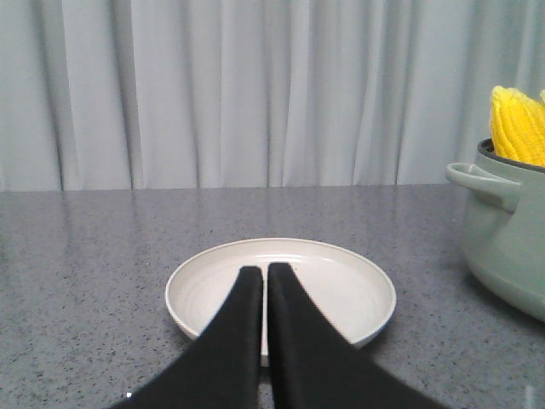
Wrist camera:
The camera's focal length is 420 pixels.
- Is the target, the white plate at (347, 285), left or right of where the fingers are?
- Right.
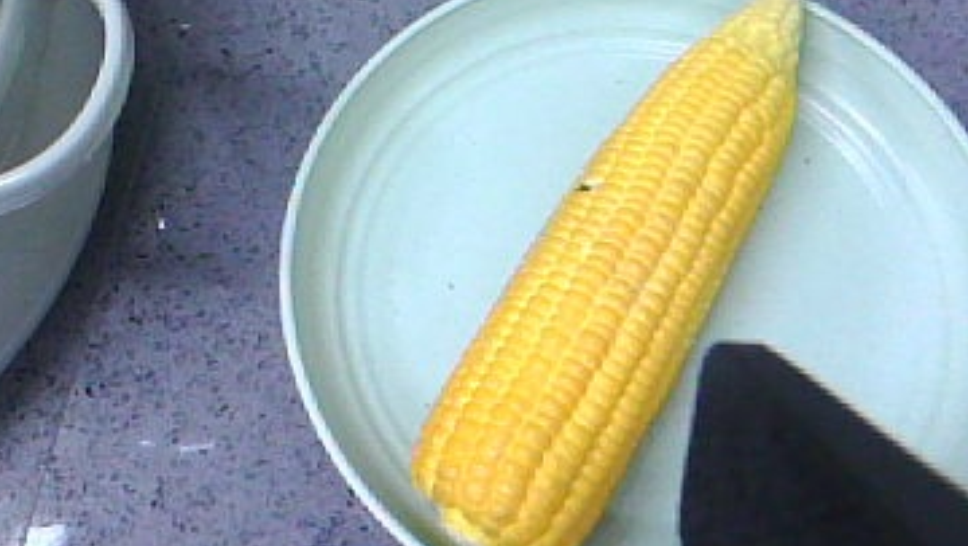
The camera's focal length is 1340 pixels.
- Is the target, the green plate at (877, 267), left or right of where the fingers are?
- Right.
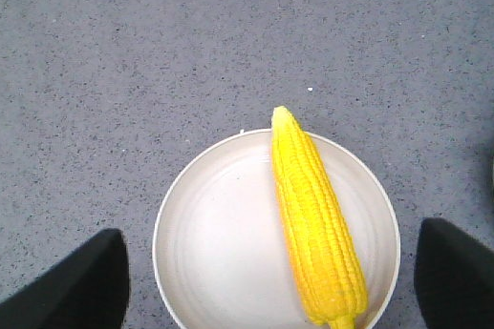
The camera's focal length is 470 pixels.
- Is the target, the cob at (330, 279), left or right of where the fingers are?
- Right.
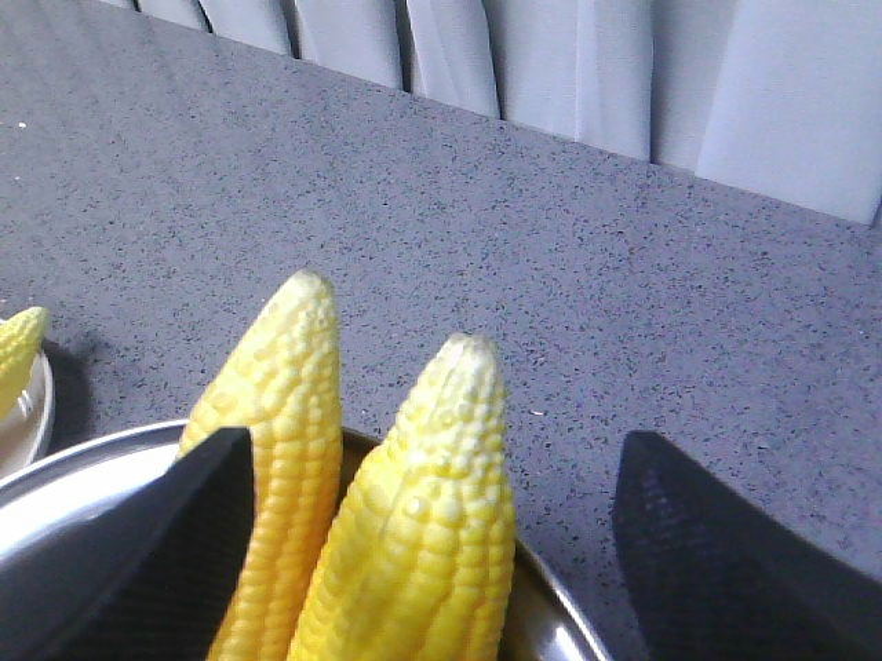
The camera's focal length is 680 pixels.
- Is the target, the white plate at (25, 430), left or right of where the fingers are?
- Left.
